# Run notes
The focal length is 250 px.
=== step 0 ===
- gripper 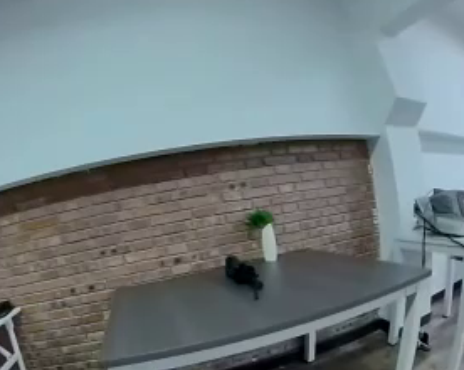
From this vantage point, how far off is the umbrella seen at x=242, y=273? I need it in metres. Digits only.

1.056

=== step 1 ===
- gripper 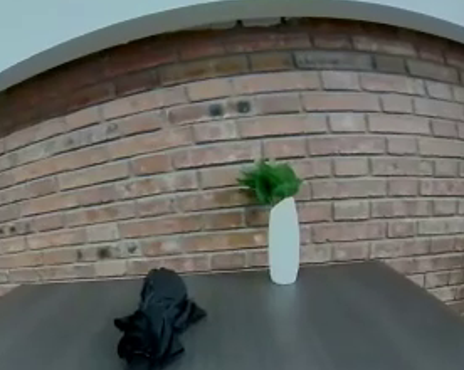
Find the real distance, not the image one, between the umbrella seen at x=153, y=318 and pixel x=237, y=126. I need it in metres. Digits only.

0.548

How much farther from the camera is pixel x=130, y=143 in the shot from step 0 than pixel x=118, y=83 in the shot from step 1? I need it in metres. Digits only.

0.539

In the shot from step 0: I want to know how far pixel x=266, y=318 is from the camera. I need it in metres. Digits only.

0.675

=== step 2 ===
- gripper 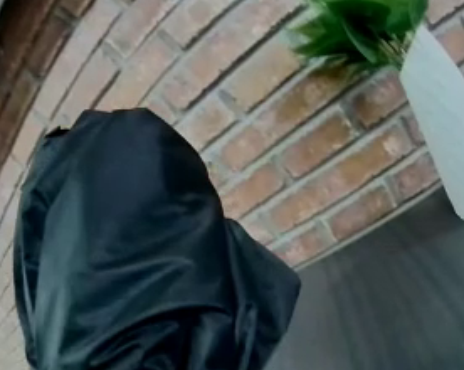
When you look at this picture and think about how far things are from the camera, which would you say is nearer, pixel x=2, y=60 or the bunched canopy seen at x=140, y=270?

bunched canopy seen at x=140, y=270

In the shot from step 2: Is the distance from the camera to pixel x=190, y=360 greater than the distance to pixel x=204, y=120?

No

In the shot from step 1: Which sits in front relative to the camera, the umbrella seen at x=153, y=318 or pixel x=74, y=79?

umbrella seen at x=153, y=318

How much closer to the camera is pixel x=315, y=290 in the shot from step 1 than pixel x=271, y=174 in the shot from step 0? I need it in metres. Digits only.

1.081

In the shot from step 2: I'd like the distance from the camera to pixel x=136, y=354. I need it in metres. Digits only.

0.057

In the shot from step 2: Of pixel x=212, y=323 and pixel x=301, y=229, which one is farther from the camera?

pixel x=301, y=229

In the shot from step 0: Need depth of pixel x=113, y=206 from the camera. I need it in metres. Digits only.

1.274

